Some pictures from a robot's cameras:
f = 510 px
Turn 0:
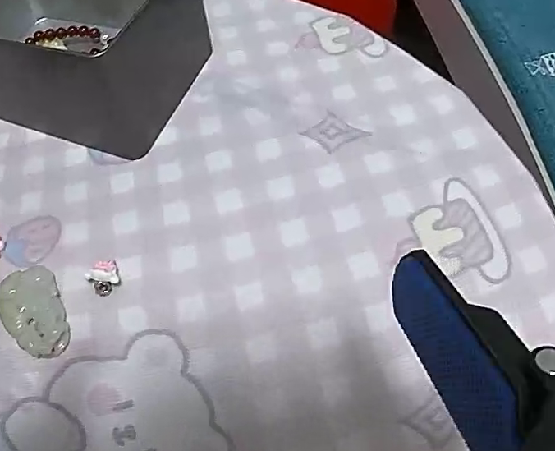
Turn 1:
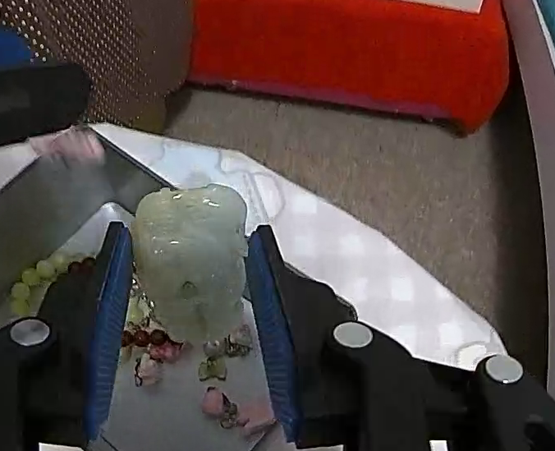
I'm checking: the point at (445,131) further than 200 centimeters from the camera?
no

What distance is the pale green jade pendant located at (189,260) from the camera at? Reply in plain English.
Relative to the camera, the pale green jade pendant located at (189,260) sits at a depth of 12.1 centimeters.

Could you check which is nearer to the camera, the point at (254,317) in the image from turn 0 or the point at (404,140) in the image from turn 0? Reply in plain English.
From the camera's viewpoint, the closer of the point at (254,317) in the image from turn 0 and the point at (404,140) in the image from turn 0 is the point at (254,317) in the image from turn 0.

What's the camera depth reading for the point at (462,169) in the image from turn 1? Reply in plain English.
The image puts the point at (462,169) in the image from turn 1 at a depth of 114.2 centimeters.

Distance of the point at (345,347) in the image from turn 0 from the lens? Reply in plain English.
From the lens, the point at (345,347) in the image from turn 0 is about 19.3 centimeters away.

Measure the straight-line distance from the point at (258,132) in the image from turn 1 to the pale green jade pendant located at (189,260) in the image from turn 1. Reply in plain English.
The distance separating the point at (258,132) in the image from turn 1 and the pale green jade pendant located at (189,260) in the image from turn 1 is roughly 106.9 centimeters.

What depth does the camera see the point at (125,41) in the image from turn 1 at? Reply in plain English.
The point at (125,41) in the image from turn 1 appears at a camera distance of 74.0 centimeters.

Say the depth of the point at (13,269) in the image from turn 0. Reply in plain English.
The point at (13,269) in the image from turn 0 lies at roughly 21.4 centimeters from the camera.

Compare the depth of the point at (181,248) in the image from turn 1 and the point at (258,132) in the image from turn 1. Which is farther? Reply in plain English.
Out of the point at (181,248) in the image from turn 1 and the point at (258,132) in the image from turn 1, the one further from the camera is the point at (258,132) in the image from turn 1.

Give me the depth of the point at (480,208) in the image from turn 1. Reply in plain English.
The point at (480,208) in the image from turn 1 appears at a camera distance of 109.6 centimeters.

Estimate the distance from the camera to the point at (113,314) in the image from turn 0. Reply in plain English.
The distance between the camera and the point at (113,314) in the image from turn 0 comes out to 20.3 centimeters.

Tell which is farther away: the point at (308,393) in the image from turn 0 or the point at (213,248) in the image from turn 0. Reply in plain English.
Given the point at (308,393) in the image from turn 0 and the point at (213,248) in the image from turn 0, the farther one from the lens is the point at (213,248) in the image from turn 0.

